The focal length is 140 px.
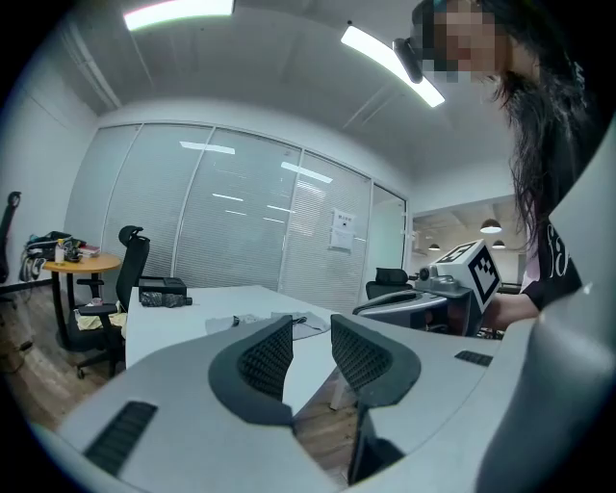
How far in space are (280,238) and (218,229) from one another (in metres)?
0.616

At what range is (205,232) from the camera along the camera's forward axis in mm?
1214

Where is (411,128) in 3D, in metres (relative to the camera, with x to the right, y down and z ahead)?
(1.835, -2.101, 1.848)

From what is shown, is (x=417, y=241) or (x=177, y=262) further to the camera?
(x=417, y=241)

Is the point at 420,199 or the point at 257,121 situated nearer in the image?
the point at 257,121

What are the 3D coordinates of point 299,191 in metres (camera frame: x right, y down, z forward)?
(-0.100, -0.615, 1.571)

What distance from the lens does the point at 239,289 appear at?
1.061 m

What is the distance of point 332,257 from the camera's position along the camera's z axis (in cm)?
171.8

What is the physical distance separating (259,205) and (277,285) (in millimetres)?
845

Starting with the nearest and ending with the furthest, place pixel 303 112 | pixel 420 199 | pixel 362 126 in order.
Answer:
pixel 303 112 < pixel 362 126 < pixel 420 199

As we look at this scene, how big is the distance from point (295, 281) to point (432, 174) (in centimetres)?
301.2

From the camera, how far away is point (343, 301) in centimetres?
177.7

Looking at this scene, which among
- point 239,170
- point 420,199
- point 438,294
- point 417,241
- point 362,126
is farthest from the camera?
point 417,241

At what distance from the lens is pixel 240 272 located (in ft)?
4.375

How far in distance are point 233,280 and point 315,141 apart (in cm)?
193.9

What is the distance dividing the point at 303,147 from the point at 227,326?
1.884m

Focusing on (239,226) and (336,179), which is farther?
(336,179)

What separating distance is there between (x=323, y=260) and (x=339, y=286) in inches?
15.79

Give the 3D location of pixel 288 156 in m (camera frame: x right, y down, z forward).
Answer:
(-0.237, -1.036, 1.521)

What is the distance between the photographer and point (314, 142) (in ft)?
5.464

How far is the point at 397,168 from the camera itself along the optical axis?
227.0 cm

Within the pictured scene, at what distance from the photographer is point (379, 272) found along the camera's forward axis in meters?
1.289

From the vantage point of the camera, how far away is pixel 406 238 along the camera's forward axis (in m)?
2.315
